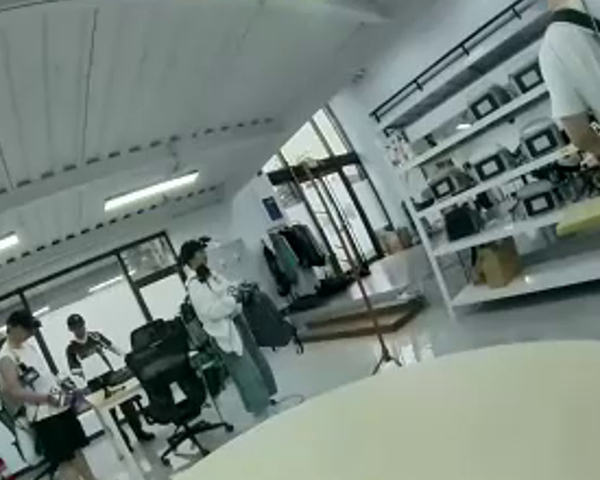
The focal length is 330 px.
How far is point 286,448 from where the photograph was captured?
1.960 feet

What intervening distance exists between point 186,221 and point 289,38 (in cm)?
305.6

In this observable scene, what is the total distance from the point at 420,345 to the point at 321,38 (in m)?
3.027

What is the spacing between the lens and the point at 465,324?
299.2 centimetres

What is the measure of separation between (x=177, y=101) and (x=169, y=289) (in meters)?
2.702

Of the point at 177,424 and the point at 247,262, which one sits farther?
the point at 247,262

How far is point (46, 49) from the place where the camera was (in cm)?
157.6

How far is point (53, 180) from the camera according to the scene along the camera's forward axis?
2.627 m

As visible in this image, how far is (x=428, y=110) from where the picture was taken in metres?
3.404

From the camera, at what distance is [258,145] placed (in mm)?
4916

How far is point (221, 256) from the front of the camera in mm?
5093

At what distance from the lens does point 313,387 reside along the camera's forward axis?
9.534ft

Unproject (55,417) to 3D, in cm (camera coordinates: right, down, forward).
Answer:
(-161.0, 118.7, 159.5)

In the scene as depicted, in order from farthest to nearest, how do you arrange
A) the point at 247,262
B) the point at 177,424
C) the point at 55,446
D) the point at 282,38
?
the point at 247,262, the point at 282,38, the point at 177,424, the point at 55,446

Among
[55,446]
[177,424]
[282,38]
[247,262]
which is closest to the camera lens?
[55,446]

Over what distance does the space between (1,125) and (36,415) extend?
2152mm

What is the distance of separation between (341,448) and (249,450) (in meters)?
0.220

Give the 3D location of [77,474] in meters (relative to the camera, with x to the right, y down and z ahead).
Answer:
(-1.524, 1.703, 1.616)

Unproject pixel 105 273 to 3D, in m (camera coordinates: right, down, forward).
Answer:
(-2.732, 0.390, 4.187)

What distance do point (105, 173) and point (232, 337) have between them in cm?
209.6

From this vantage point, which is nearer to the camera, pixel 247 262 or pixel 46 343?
pixel 46 343

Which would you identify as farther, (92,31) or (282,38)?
(282,38)

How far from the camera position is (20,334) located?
167.0cm
